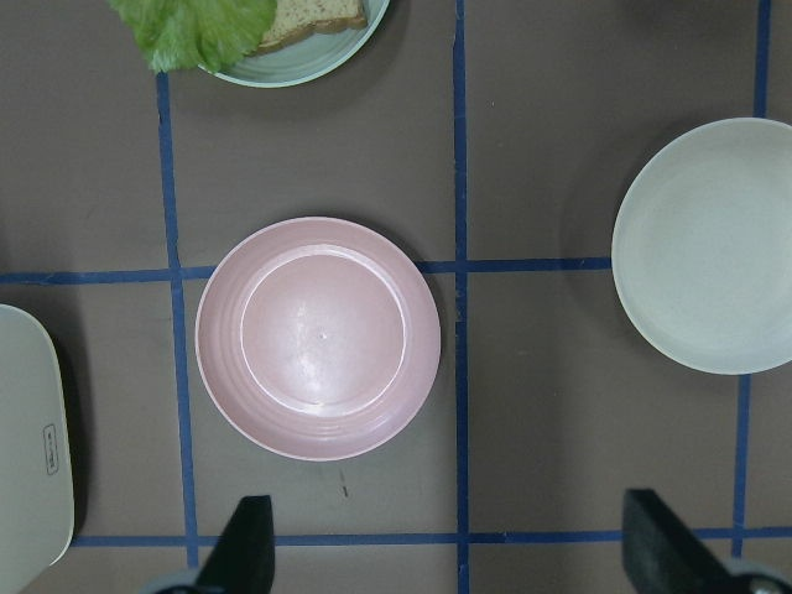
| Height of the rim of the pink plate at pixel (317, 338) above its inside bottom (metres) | 0.017 |
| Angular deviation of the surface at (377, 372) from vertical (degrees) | 86 |
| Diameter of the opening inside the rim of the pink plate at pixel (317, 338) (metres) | 0.185 |
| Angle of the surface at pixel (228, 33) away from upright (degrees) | 79 |
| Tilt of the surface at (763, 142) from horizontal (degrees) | 33 |
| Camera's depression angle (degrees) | 84 |
